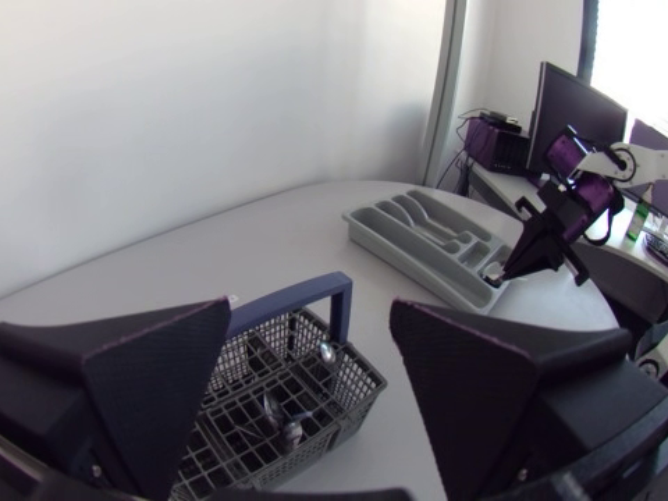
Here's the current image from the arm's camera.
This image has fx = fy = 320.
From this vantage point, how far off is the surface at <480, 159>?
1299 mm
Could you check which is nearer to the camera, the surface at <269, 283> or the surface at <480, 28>?
the surface at <269, 283>
distance from camera to the surface at <469, 56>?
1469 mm
Give me the range from the camera to the surface at <159, 145>.
547 mm
how about the surface at <312, 355>, is it farther than 500 mm from the camera
Return a boolean.
false
